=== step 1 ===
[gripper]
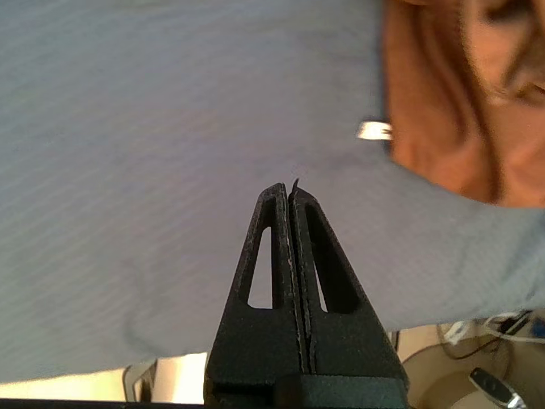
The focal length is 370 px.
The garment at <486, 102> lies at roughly 9 inches from the camera.
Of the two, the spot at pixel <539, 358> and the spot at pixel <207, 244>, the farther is the spot at pixel <539, 358>.
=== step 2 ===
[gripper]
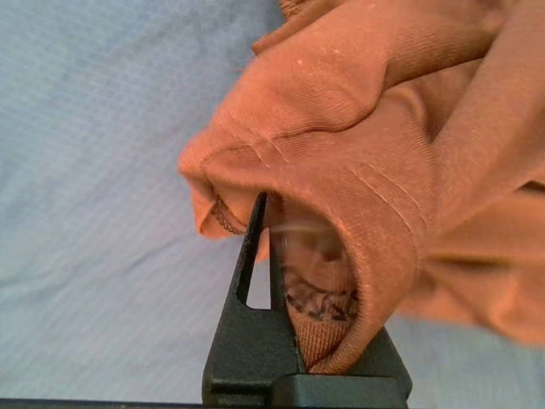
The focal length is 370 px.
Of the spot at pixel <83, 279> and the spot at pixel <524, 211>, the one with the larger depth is the spot at pixel <83, 279>.
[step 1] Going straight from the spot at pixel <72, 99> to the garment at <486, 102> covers 9 inches.
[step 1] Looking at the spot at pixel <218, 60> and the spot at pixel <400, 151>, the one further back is the spot at pixel <400, 151>.
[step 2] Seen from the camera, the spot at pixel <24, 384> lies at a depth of 10 inches.
